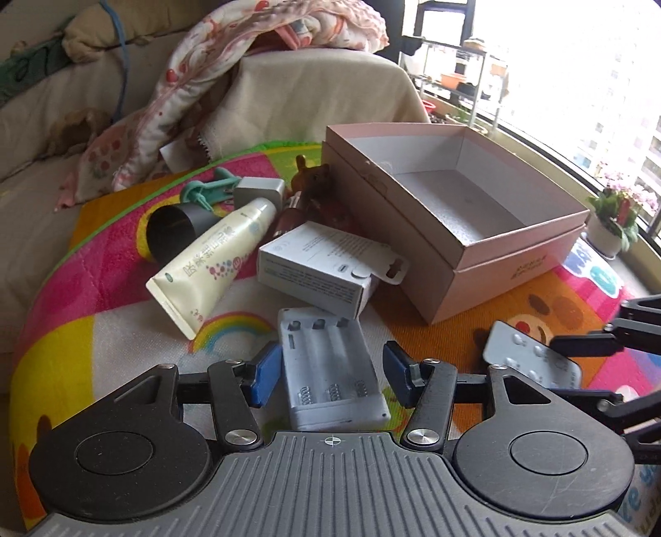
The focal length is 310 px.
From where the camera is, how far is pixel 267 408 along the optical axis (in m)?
0.149

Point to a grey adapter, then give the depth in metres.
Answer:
(258, 190), 0.247 metres

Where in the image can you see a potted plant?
[616, 215]

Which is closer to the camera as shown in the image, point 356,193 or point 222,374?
point 222,374

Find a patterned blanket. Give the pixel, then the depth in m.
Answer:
(248, 50), 0.361 m

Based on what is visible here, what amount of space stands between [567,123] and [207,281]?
2452 mm

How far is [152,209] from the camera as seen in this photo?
0.273 m

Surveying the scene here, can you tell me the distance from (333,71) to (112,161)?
0.449 m

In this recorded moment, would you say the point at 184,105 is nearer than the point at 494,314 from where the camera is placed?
No

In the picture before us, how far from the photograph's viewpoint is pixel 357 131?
0.954 feet

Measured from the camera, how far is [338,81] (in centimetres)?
37.5

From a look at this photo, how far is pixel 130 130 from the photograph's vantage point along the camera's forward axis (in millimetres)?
473

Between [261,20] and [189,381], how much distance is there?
43.7 centimetres

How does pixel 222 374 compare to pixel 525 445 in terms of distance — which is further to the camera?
pixel 222 374

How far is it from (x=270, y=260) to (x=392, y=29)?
40.34 inches

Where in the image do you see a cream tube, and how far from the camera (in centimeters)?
(211,260), 18.7 centimeters

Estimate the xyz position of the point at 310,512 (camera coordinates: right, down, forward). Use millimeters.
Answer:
(-4, 40, 40)

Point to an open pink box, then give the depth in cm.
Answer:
(475, 215), 30.0 cm

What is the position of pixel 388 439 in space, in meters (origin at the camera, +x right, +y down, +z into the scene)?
(0.012, 0.037, 0.060)

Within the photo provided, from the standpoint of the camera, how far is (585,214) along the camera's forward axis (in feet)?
0.695

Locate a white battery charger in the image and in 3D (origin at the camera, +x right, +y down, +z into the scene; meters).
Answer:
(331, 372), at (0.000, 0.047, 0.140)

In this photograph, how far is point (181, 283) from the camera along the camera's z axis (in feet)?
0.550

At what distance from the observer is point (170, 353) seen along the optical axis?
6.48 inches
